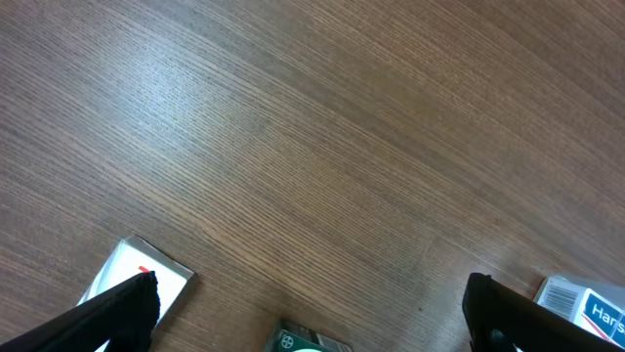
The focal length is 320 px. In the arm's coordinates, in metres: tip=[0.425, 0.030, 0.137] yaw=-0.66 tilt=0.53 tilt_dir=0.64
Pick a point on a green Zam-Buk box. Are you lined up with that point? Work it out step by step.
Green Zam-Buk box: at (289, 332)
Spot straight below the gripper: (282, 231)
Gap right in the image ≈ 0.004 m
Gap up in the image ≈ -0.068 m
Image right, in the arm's axes = (cos(yaw), sin(yaw)) = (cos(-0.66), sin(-0.66)) = (0.790, -0.613)
Image up, in the arm's axes = (-sin(yaw), cos(yaw)) = (0.613, 0.790)
Move = gap right * image right + gap up * image up = 0.004 * (0.790, -0.613) + (-0.068) * (0.613, 0.790) = (-0.039, -0.056) m
Target = tip + move = (0.425, 0.030) + (-0.039, -0.056) = (0.386, -0.026) m
Length of the move = sqrt((-0.039)^2 + (-0.056)^2) = 0.068 m
Lined up (within 0.02 m)? 0.068 >= 0.02, so no
